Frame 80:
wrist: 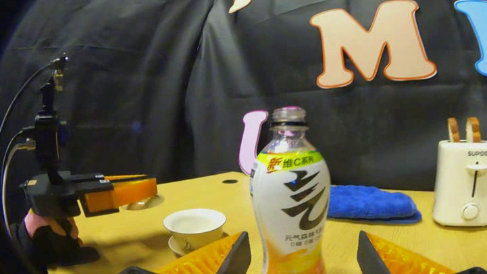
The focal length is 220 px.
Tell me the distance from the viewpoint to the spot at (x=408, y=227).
The depth is 0.267 m.
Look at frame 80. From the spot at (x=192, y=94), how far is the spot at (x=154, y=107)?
Somewhere around 0.242 m.
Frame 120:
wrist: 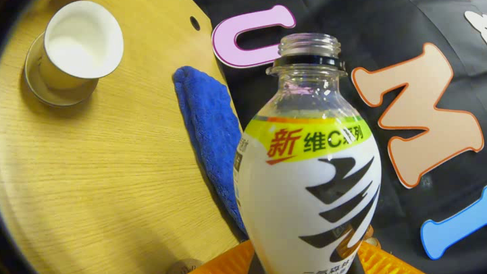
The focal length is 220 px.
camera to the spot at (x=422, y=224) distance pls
Roughly 0.373 m.
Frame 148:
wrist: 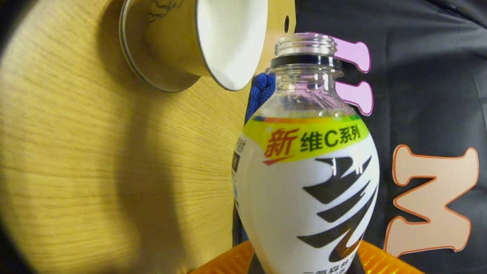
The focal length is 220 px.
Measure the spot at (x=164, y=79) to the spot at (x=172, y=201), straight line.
They're about 0.117 m apart.
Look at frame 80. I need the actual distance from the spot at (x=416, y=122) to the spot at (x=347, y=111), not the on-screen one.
Around 0.228 m.
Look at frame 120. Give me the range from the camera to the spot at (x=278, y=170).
Close to 0.066 m.
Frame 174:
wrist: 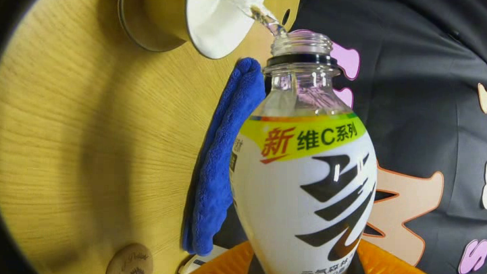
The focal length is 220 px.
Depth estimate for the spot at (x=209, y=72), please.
0.269 m, roughly.
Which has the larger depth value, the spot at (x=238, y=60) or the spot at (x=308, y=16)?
It's the spot at (x=308, y=16).
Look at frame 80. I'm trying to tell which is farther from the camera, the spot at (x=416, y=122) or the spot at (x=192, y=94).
The spot at (x=192, y=94), by depth.
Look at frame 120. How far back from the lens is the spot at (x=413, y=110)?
0.448 m, roughly.
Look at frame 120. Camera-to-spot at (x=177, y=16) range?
Roughly 0.491 m.
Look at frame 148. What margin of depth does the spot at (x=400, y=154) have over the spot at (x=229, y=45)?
About 0.383 m further away.
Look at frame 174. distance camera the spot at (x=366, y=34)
It's about 0.696 m away.
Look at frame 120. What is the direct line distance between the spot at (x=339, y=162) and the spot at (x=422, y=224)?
Around 0.576 m, point to point.
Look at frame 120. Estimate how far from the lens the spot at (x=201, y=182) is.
The spot at (x=201, y=182) sits about 0.330 m away.
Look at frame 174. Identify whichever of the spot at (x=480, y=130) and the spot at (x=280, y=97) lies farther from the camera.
The spot at (x=480, y=130).
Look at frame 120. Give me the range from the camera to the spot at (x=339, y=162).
Looks like 0.062 m.
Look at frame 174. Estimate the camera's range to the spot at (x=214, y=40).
Its depth is about 0.115 m.
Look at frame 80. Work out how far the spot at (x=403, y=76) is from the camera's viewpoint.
Somewhere near 0.467 m.
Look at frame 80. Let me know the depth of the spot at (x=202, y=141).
It's 1.192 m away.
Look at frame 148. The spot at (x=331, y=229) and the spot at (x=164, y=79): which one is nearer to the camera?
the spot at (x=331, y=229)
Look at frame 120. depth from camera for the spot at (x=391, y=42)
I'd estimate 0.510 m.
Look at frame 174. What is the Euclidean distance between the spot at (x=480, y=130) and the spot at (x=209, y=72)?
1.126 m
